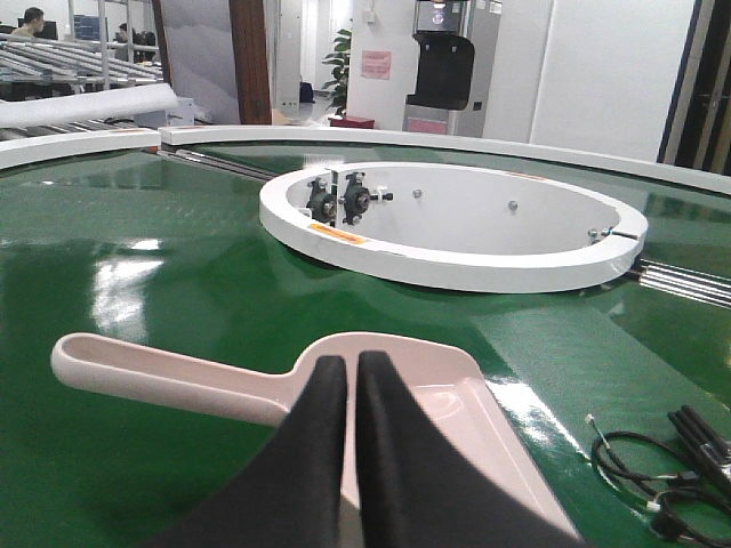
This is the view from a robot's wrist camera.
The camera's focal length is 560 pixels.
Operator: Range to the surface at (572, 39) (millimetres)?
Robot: 3374 mm or so.
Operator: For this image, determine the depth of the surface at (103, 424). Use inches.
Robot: Looks like 15.0 in.
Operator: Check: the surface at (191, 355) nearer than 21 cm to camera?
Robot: no
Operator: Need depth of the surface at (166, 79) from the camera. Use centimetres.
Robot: 219.3 cm or so.
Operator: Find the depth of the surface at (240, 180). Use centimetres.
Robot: It's roughly 108.9 cm from the lens.
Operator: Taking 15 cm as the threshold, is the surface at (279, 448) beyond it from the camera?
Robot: no
